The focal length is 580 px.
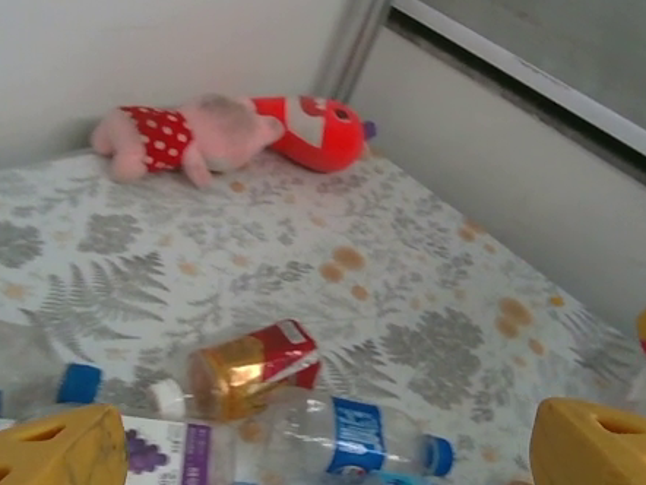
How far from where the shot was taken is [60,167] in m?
0.612

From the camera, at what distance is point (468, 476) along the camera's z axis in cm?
50.0

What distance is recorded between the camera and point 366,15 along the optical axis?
0.917 metres

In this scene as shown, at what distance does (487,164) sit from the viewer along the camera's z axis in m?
0.935

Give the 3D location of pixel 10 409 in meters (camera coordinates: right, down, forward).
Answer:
(-0.202, 0.108, 0.373)

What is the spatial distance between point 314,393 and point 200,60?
512mm

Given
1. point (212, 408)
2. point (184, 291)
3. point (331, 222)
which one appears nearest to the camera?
point (212, 408)

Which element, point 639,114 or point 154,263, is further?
point 639,114

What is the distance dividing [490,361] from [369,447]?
0.249m

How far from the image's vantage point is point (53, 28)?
57.5 cm

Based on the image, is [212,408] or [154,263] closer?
[212,408]

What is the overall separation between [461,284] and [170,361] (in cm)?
38.3

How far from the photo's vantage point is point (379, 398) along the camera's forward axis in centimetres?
53.1

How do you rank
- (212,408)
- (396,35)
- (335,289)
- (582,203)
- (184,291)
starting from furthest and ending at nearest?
(396,35), (582,203), (335,289), (184,291), (212,408)

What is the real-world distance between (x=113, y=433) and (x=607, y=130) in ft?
2.756

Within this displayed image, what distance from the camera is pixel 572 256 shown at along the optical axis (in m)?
0.891

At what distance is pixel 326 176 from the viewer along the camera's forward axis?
79.9 centimetres

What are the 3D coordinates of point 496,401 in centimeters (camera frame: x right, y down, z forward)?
(17.3, 15.8, 58.2)

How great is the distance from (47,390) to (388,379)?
29.9cm

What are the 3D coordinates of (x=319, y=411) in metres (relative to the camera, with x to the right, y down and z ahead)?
(-0.003, 0.121, 0.419)

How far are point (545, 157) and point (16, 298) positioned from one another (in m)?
0.738

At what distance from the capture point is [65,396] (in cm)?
38.7

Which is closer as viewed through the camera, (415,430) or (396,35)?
(415,430)
